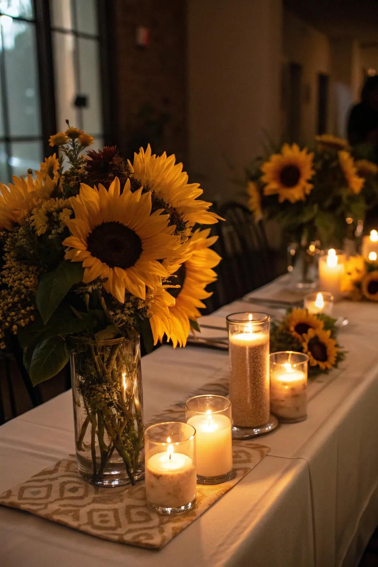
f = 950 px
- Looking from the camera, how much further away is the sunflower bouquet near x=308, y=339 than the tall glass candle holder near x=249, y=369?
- By about 0.32 m.
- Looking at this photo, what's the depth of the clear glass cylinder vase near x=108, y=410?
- It's about 1.42 m away.
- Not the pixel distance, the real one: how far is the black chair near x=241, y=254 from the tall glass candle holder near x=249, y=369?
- 1.58 m
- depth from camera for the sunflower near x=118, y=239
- Looks like 1.37 m.
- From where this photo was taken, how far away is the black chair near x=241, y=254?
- The camera is 3.17 m from the black chair near x=241, y=254.
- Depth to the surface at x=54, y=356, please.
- 1.39 m from the camera.
